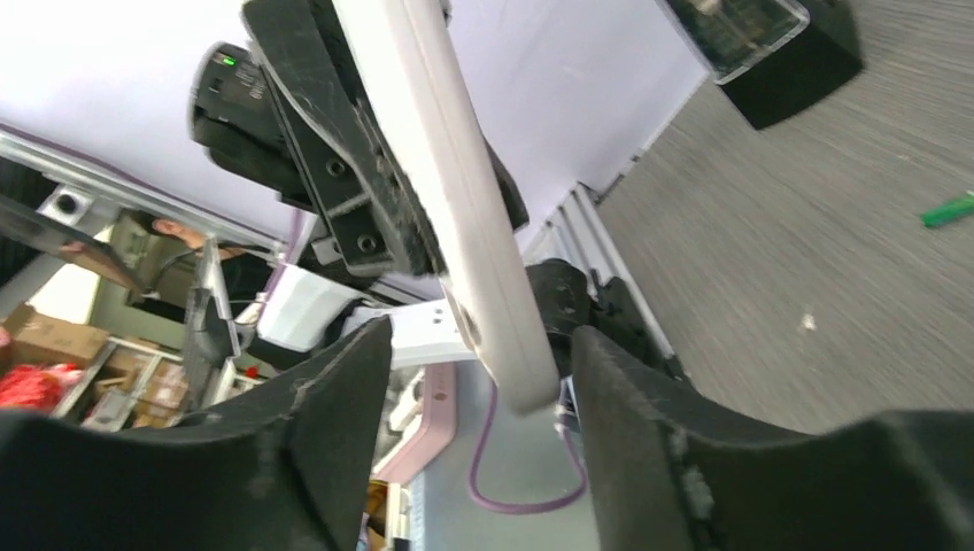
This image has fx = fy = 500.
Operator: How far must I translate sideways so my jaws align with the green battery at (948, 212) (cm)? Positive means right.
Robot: +27.5
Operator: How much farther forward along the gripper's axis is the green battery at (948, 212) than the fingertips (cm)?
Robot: 13.4
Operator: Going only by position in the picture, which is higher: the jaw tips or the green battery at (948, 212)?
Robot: the green battery at (948, 212)
